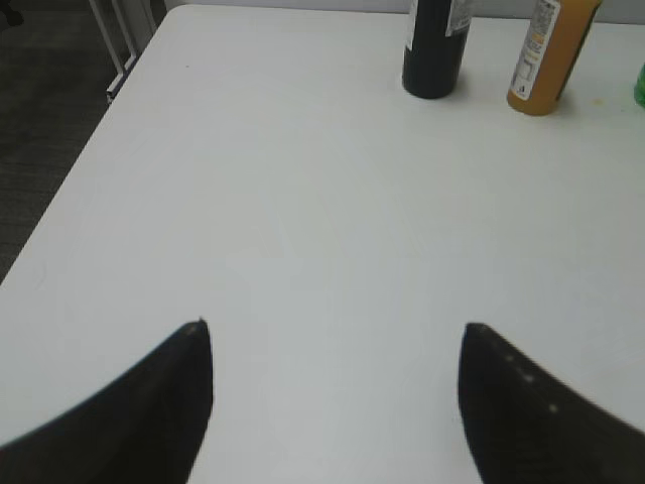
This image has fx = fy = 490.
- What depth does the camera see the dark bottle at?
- Approximately 48.4 cm.
